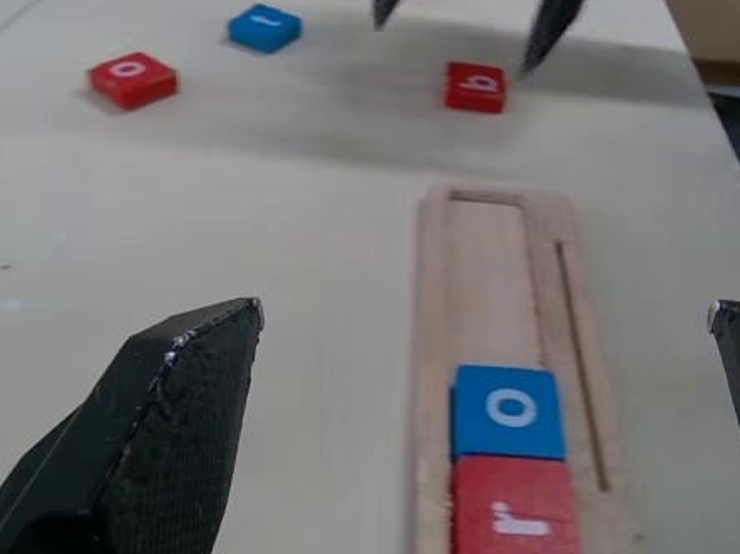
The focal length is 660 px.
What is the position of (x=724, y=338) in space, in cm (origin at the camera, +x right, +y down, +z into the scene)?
(5.3, 0.9, 9.5)

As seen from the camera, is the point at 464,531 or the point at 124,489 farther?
the point at 464,531

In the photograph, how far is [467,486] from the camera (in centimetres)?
17.0

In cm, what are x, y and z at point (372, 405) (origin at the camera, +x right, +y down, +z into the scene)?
(0.1, 3.8, 19.6)

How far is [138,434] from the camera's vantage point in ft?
0.22

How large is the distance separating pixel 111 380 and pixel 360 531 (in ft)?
0.37

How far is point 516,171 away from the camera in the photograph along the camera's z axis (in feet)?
0.95

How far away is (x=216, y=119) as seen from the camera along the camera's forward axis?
306 millimetres

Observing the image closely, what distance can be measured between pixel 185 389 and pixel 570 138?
27.7cm

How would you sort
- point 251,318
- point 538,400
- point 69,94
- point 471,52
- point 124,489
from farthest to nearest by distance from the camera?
point 471,52, point 69,94, point 538,400, point 251,318, point 124,489

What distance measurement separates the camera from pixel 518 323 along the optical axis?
0.717ft

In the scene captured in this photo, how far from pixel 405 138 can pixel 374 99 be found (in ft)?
0.12

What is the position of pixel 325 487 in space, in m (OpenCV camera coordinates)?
(-0.011, 0.056, 0.177)

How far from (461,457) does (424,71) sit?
0.24 meters

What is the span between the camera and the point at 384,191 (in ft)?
0.89

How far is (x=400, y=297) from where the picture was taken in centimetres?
22.8

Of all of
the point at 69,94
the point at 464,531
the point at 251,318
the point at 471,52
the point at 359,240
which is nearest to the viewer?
the point at 251,318

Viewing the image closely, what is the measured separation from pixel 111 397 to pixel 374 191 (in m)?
0.21

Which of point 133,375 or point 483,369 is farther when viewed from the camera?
point 483,369

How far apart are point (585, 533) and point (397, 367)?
0.07 meters

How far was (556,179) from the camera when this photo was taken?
28.7cm

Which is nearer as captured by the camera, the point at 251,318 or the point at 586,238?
the point at 251,318

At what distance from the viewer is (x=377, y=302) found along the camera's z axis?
0.23m
